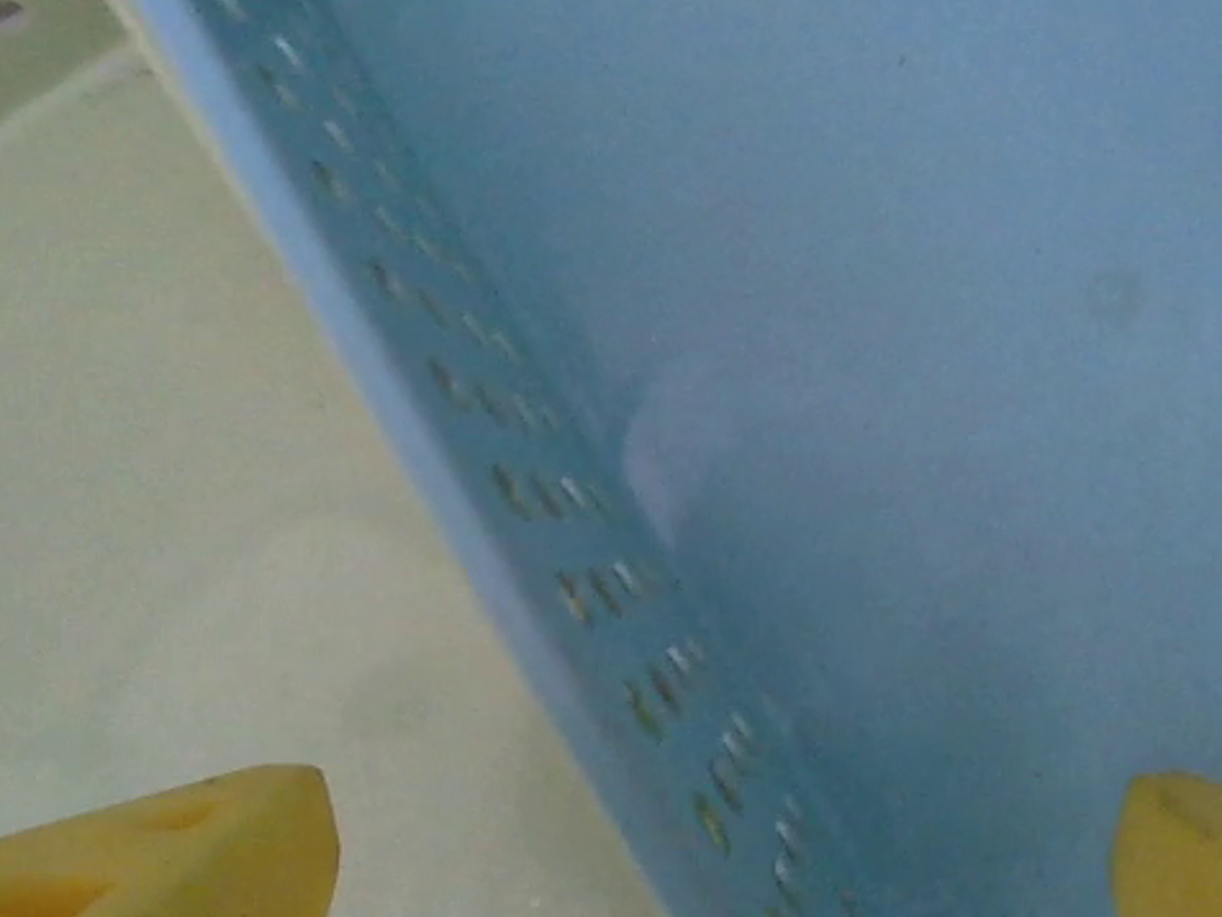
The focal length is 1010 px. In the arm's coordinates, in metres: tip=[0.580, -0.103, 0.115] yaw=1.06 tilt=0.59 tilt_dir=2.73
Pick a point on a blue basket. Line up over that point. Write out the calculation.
Blue basket: pixel (1048, 224)
Spot straight below the gripper: (746, 727)
Error right in the picture: about 0.055 m
Error up in the picture: about 0.087 m
Picture right, in the arm's axes = (cos(yaw), sin(yaw)) = (cos(1.06), sin(1.06)) = (0.489, 0.872)
Picture up, in the arm's axes = (-sin(yaw), cos(yaw)) = (-0.872, 0.489)
Move = error right * picture right + error up * picture up = 0.055 * (0.489, 0.872) + 0.087 * (-0.872, 0.489) = (-0.049, 0.091) m
Goal = tip + move = (0.580, -0.103) + (-0.049, 0.091) = (0.531, -0.012) m
Distance to move = sqrt((-0.049)^2 + 0.091^2) = 0.103 m
Lined up to begin with (within 0.02 m)? 0.103 >= 0.02, so no
